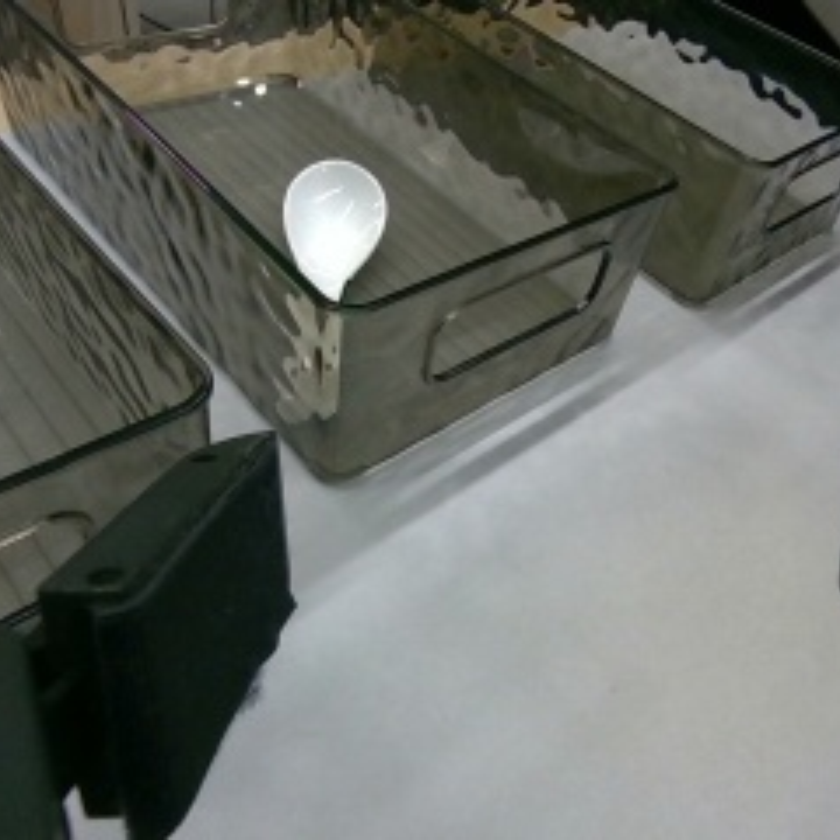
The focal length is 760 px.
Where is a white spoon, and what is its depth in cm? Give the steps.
Pixel: (334, 211)
Endpoints: (289, 191), (371, 251)
Size in pixels = √((371 - 289)² + (251 - 191)²) = 102 px
Physical size ≈ 4.4 cm
Distance from the camera = focal length · physical size / size in pixels = 760 · 4.4 / 102 = 32.8 cm
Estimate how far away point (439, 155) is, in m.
0.37
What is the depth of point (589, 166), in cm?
30.6
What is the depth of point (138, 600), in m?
0.06
